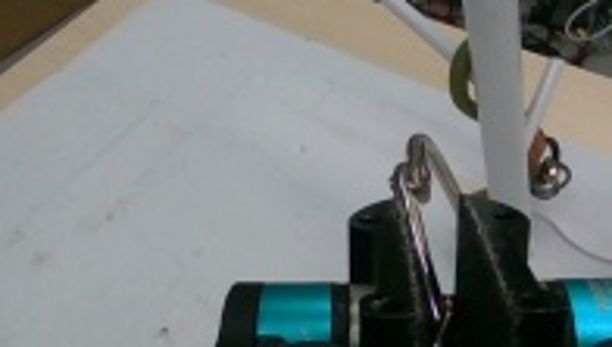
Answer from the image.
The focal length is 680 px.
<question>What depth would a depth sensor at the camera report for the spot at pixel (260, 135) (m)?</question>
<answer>0.503</answer>
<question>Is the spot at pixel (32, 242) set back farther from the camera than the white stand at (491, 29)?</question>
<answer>Yep.</answer>
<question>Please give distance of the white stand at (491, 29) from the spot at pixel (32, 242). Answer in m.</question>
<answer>0.374</answer>
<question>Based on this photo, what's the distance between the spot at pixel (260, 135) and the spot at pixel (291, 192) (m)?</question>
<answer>0.065</answer>
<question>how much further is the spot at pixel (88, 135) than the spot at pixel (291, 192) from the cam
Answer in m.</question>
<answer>0.102</answer>
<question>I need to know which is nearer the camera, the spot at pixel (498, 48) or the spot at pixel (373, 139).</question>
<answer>spot at pixel (498, 48)</answer>
